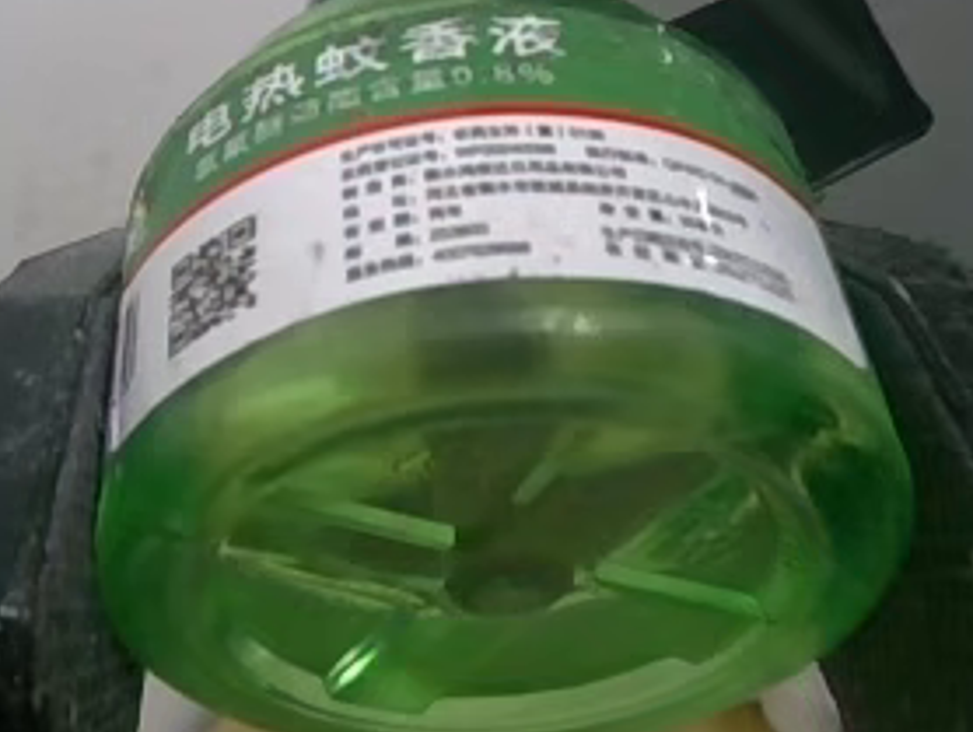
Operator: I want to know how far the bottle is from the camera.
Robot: 6.0 centimetres
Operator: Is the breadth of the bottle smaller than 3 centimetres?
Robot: no
